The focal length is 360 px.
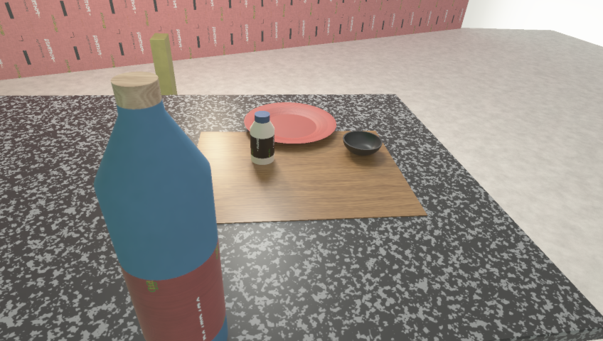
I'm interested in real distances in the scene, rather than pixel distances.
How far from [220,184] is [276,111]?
0.324 m

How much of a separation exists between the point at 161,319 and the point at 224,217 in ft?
0.884

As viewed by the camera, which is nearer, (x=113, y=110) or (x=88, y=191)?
(x=88, y=191)

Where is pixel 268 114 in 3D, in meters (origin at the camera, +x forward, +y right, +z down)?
(0.688, -0.064, -0.108)

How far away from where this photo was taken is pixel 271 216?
59.7 centimetres

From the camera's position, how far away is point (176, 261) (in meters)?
0.289

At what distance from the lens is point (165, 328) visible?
0.333 meters

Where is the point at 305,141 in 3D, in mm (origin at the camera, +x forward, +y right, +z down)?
(788, 9, -65)

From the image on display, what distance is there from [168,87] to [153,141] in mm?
2321

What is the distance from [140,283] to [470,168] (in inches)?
78.10

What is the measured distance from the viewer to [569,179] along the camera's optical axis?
1.926 metres

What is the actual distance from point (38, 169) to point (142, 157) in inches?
22.66

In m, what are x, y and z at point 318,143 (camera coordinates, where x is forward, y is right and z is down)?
(0.813, 0.040, -0.062)

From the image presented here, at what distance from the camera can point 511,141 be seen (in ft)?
7.433

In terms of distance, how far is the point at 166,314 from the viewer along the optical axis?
0.321 meters

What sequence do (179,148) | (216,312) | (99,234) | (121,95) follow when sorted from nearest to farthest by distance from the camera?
(121,95)
(179,148)
(216,312)
(99,234)

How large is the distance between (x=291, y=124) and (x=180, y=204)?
0.629 meters

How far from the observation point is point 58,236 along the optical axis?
0.536 metres

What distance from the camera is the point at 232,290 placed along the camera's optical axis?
474 millimetres

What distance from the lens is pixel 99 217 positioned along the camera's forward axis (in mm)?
576

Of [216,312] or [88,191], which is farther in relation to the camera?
[88,191]

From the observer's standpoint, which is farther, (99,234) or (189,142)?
(99,234)

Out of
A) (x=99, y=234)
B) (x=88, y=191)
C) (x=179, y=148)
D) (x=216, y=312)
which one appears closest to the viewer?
(x=179, y=148)
